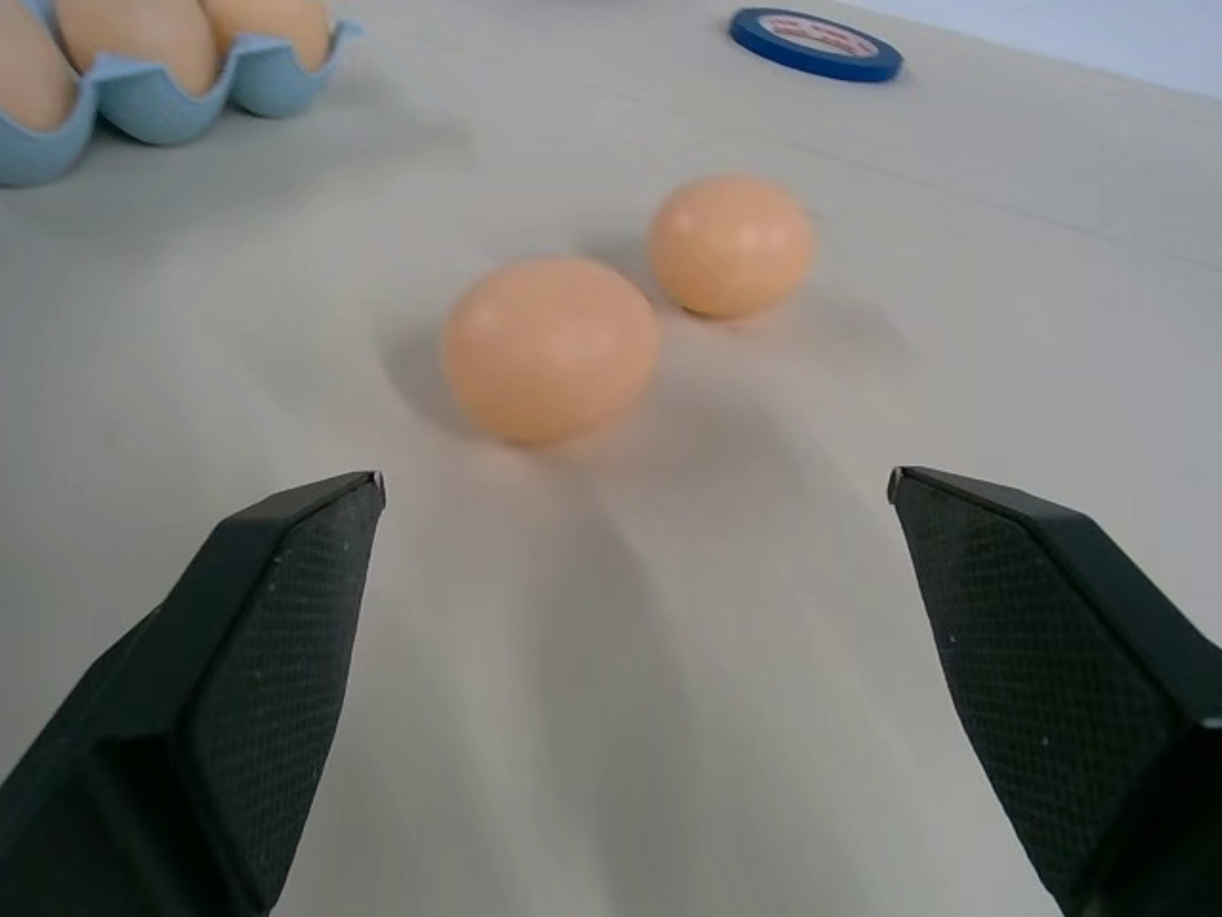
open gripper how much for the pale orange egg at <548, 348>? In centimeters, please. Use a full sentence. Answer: A gripper closing on the pale orange egg at <548, 348> needs an opening of about 5.0 centimetres.
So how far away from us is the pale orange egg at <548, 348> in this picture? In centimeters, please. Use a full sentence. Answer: The pale orange egg at <548, 348> has a depth from the camera of 16.3 centimetres.
